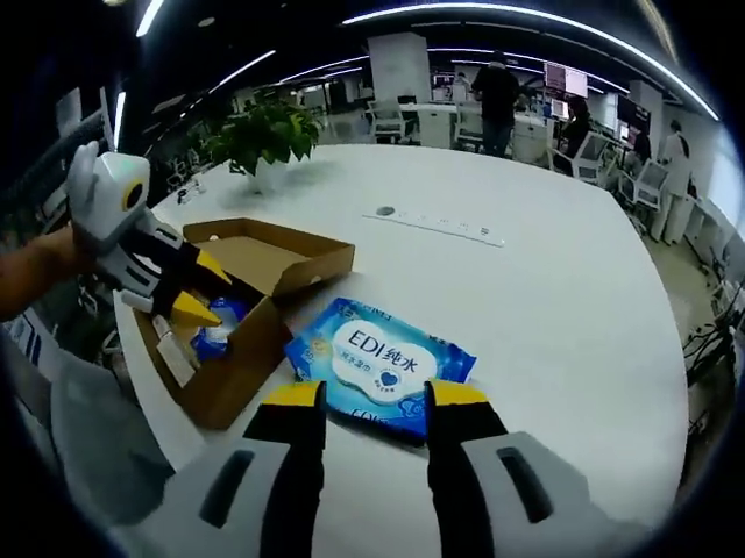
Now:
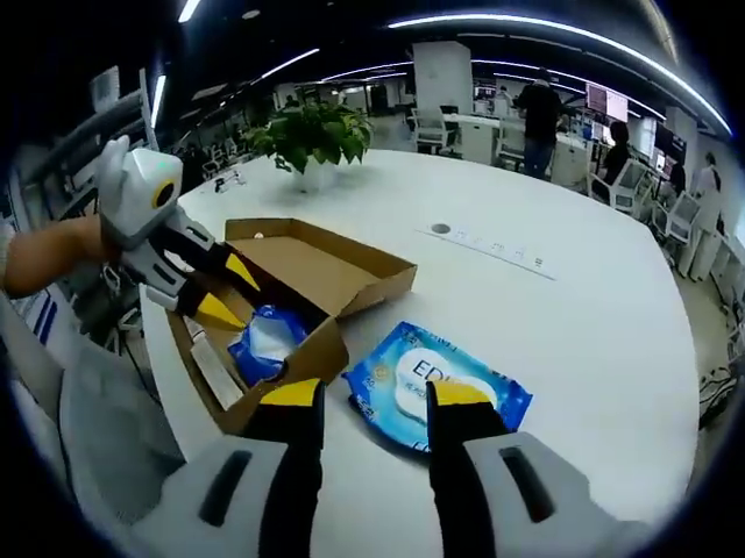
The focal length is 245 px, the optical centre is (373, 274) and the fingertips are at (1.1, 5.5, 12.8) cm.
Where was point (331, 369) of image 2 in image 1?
[276, 348]
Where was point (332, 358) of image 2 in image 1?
[274, 337]
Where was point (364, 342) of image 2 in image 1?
[304, 319]
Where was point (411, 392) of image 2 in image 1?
[347, 361]
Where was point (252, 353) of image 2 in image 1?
[206, 341]
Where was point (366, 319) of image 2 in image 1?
[306, 299]
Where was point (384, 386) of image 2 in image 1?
[323, 359]
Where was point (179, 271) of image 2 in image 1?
[152, 272]
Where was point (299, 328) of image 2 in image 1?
[244, 313]
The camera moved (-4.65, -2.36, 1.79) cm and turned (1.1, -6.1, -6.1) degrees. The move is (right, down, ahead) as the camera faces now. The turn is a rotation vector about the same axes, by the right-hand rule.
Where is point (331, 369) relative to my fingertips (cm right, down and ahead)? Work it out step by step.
In image 1: (276, 348)
Lens distortion: too large to triangulate
Depth by eye ≈ 25.1 cm
Right of the camera ≈ -4.6 cm
Down from the camera ≈ 10.3 cm
From the fingertips = (right, down, depth) − fingertips = (-4.6, 10.3, 25.1) − (1.1, 5.5, 12.8) = (-5.7, 4.8, 12.3) cm
Between the fingers? no
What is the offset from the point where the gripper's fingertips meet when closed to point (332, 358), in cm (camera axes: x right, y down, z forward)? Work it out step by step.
In image 1: (274, 337)
Lens distortion: too large to triangulate
Depth by eye ≈ 24.6 cm
Right of the camera ≈ -4.3 cm
Down from the camera ≈ 8.9 cm
From the fingertips = (right, down, depth) − fingertips = (-4.3, 8.9, 24.6) − (1.1, 5.5, 12.8) = (-5.4, 3.4, 11.8) cm
Between the fingers? no
